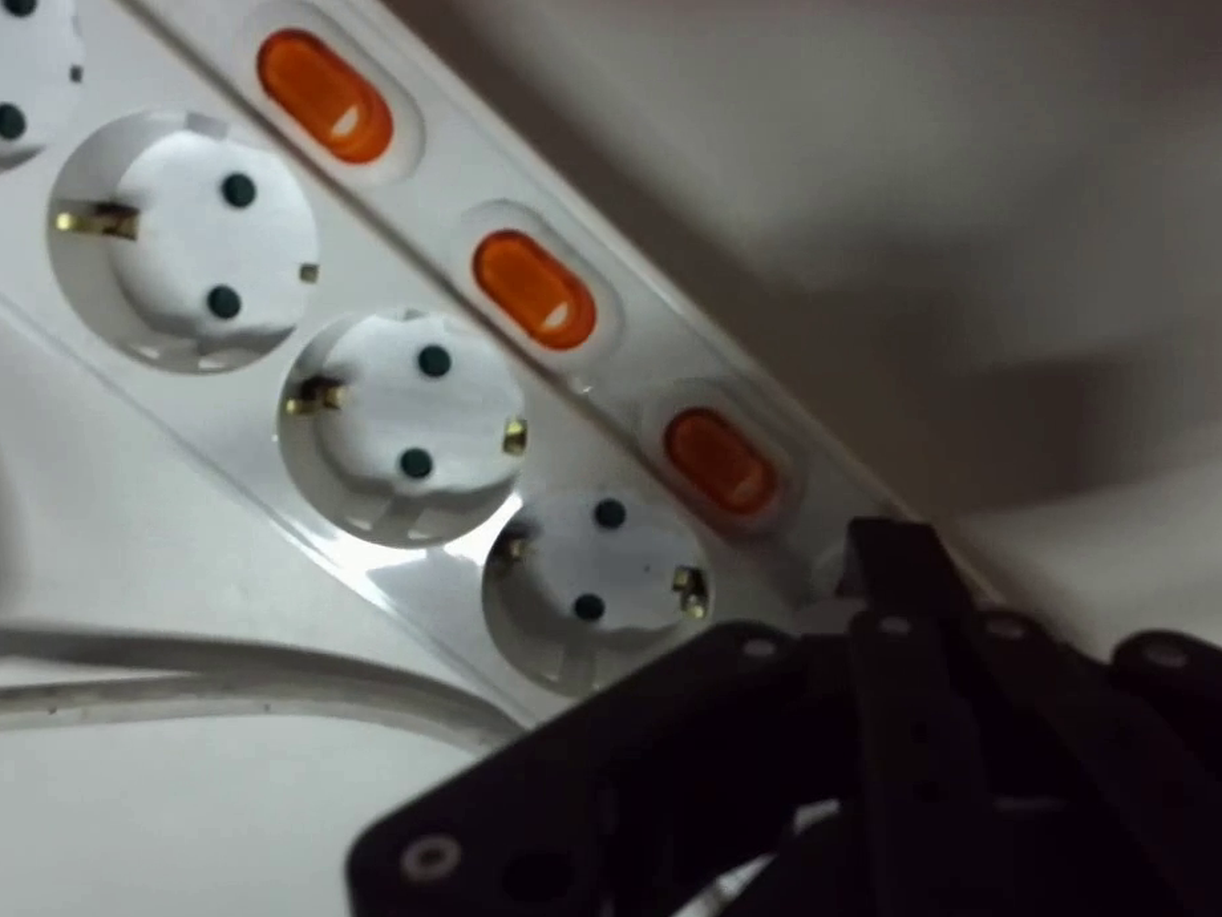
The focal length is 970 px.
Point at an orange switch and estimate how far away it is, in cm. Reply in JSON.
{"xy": [311, 83], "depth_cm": 13.9}
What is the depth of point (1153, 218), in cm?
20.1
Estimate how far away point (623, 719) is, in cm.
10.5
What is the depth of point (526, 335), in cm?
15.4
